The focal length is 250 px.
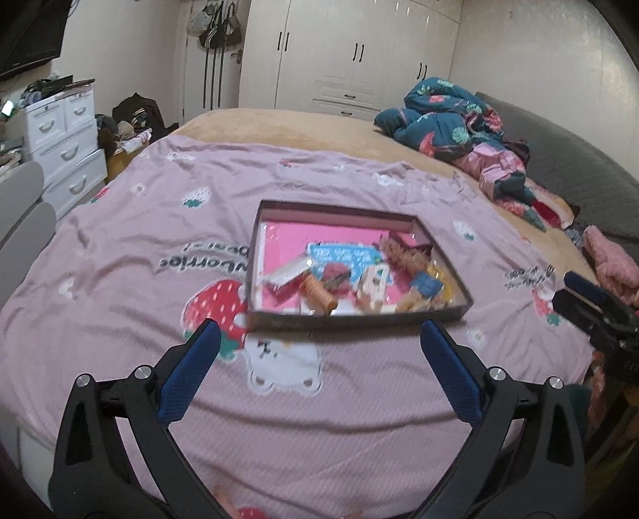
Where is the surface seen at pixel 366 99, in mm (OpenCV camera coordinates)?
(525, -1730, 2314)

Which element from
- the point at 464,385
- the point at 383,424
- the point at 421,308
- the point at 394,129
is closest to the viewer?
the point at 464,385

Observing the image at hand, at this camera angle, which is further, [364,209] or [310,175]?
[310,175]

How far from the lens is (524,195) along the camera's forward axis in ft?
2.639

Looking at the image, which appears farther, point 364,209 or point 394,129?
point 394,129

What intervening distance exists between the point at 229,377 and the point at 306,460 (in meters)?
0.107

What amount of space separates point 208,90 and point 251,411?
3443 millimetres

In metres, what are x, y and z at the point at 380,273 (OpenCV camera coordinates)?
(0.083, 0.025, 0.323)

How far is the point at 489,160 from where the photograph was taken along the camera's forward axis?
2.896ft

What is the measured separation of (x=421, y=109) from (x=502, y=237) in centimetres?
104.4

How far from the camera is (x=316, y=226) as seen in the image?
428mm

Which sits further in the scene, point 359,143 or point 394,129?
point 394,129

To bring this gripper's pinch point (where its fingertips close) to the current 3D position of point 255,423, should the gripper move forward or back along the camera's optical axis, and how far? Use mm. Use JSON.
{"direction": "forward", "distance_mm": 44}

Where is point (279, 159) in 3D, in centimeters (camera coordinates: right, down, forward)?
(-10.8, -26.1, 63.2)

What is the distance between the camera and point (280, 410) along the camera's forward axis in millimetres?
189

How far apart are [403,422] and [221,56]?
3500mm

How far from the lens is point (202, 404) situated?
6.89 inches

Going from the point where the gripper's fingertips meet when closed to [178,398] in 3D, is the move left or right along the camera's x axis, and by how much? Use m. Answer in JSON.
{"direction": "left", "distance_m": 0.047}

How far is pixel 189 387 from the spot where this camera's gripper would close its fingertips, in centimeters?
7.7

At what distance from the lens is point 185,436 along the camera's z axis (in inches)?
5.82

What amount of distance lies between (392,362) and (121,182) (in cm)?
63.6

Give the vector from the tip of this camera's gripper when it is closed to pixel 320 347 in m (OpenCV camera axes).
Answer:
(0.002, 0.065, 0.121)

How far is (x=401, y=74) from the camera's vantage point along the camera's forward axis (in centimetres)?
211.4

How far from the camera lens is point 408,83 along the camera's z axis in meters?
2.191

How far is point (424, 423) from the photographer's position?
19.1 cm

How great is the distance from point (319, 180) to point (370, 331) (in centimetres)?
38.6

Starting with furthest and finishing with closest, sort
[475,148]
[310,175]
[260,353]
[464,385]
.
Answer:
[475,148] → [310,175] → [260,353] → [464,385]
